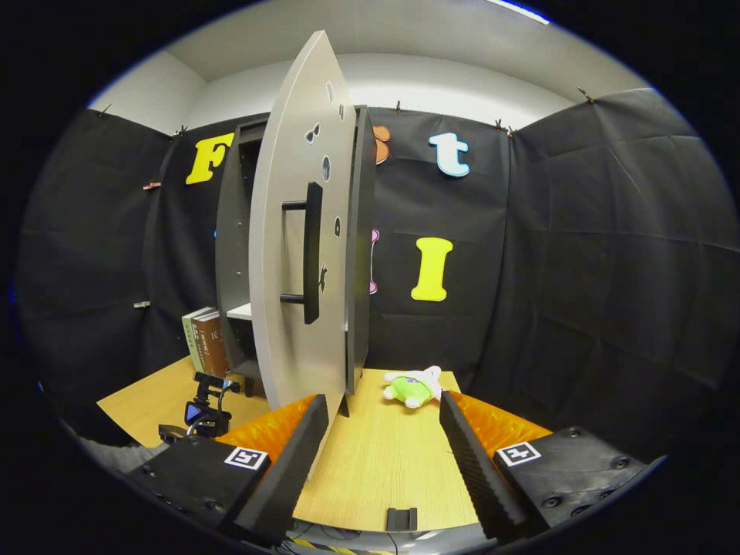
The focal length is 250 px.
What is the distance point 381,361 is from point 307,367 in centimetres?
92.5

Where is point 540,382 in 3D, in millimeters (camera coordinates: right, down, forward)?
(689, 482, 740)

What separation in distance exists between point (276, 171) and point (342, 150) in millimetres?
286

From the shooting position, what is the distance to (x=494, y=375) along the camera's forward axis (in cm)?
105.2

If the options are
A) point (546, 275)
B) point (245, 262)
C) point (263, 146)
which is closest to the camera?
point (263, 146)

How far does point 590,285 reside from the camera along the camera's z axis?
0.586 meters

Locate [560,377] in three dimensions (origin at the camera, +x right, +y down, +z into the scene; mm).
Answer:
(707, 420, 649)

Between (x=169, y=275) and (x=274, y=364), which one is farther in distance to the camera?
(x=169, y=275)

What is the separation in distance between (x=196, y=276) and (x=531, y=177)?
1.717 meters

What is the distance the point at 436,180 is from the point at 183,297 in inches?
57.39

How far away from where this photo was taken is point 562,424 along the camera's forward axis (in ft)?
1.810

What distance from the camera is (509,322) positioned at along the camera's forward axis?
999mm

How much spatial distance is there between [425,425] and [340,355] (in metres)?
0.379

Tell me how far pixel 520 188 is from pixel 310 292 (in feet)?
3.794

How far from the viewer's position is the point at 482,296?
110.7cm

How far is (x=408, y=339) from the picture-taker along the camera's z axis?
114.4 cm

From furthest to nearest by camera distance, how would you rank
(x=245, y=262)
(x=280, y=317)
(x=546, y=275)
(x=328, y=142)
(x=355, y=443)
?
(x=546, y=275), (x=245, y=262), (x=355, y=443), (x=328, y=142), (x=280, y=317)

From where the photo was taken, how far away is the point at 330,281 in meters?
0.429

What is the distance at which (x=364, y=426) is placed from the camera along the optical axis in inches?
23.72

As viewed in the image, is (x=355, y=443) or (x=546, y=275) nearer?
(x=355, y=443)

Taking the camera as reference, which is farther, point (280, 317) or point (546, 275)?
point (546, 275)

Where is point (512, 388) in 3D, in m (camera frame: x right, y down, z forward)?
(0.661, 0.589, 0.906)

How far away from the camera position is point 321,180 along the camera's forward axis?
32.6cm
